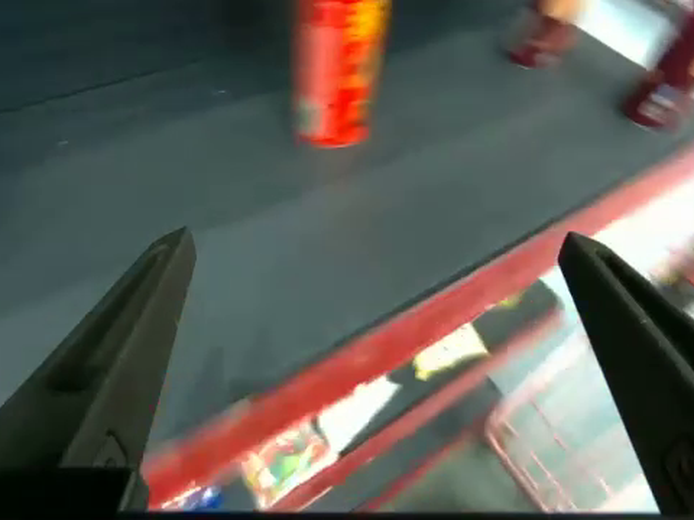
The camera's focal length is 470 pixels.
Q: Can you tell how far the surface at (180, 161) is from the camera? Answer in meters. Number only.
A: 0.420
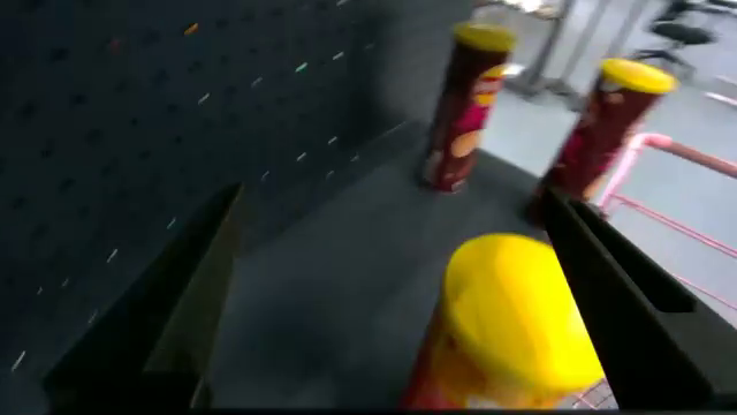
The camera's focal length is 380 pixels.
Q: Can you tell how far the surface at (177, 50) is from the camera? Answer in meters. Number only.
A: 0.254
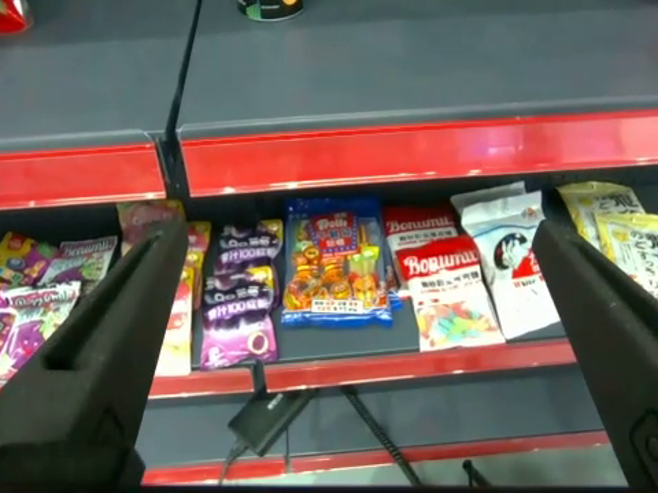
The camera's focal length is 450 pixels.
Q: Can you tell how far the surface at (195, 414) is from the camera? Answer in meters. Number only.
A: 0.944
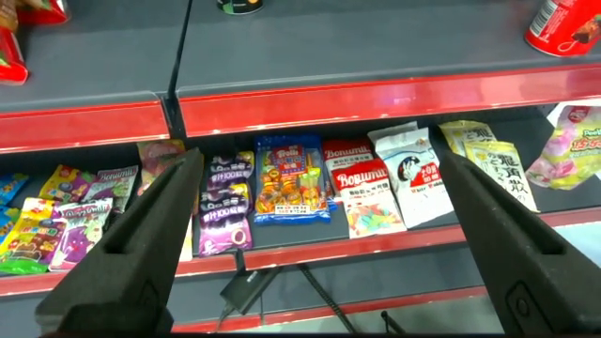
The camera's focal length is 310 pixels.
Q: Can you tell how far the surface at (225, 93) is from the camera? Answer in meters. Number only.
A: 0.301
